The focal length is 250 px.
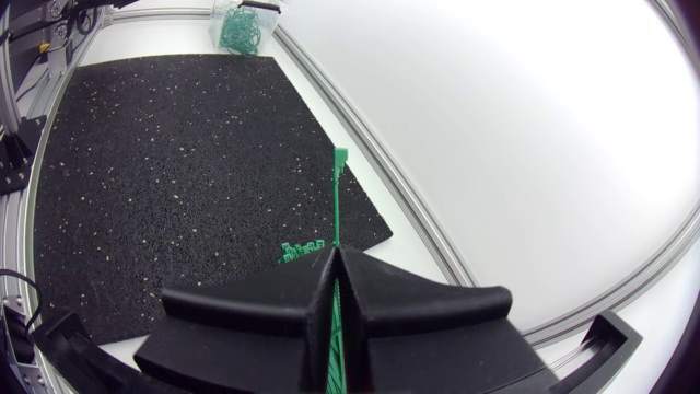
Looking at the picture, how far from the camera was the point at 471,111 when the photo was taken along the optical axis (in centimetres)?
41.6

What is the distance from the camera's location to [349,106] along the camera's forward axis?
0.623 meters

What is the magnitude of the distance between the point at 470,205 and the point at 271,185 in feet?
1.246

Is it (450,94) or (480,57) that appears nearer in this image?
(480,57)

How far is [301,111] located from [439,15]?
0.382 meters

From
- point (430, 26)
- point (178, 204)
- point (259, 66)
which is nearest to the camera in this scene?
point (178, 204)

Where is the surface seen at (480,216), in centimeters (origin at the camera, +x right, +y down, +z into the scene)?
(28.1, 6.3, 43.8)

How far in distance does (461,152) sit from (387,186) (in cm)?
17.8

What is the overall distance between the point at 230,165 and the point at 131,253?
0.208m

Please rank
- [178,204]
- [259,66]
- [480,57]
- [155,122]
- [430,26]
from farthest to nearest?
1. [259,66]
2. [430,26]
3. [480,57]
4. [155,122]
5. [178,204]

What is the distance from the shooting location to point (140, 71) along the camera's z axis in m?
0.381

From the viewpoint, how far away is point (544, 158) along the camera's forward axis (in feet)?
1.065

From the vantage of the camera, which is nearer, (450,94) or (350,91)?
(450,94)

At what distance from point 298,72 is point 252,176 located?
44.7 centimetres

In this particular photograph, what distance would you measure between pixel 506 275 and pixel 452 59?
45.1cm

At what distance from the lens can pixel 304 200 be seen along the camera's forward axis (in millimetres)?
401

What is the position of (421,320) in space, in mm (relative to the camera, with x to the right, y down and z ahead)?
(14, 23, 36)

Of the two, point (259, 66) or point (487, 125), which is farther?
point (259, 66)

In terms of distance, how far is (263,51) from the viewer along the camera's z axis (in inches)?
26.70

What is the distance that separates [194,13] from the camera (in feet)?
2.096

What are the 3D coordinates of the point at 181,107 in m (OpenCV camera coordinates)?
(-0.300, -0.145, 0.385)

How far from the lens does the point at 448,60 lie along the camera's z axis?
0.425 m

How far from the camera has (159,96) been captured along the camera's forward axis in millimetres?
372
